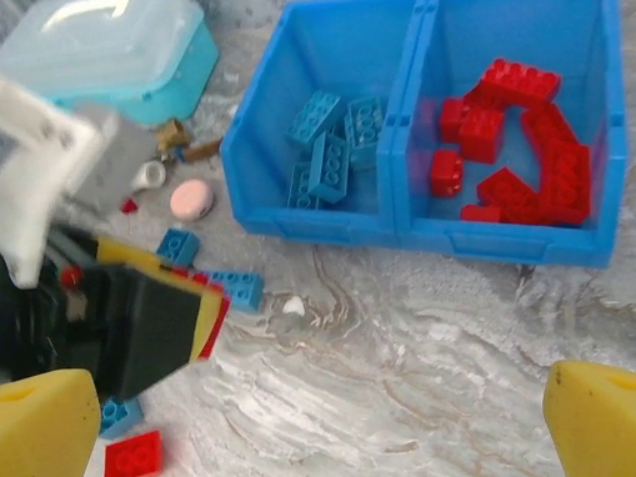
[request] With image x growing to the right, if the target is the small blue brick near (331,150) and the gripper is at the blue square brick near (120,416), is the error (target x minus gripper x) positive or negative?
[reply] Positive
[request] In a Cartesian frame with y pointing up over the image, would subtracting the y of the blue square brick near (120,416) from the y of the small blue brick near (331,150) give a positive or negative number?
[reply] Positive
[request] Keeping the blue square brick near (120,416) visible while masking the small blue brick near (331,150), from which side of the image should a card slide in: left or right?
[reply] Right
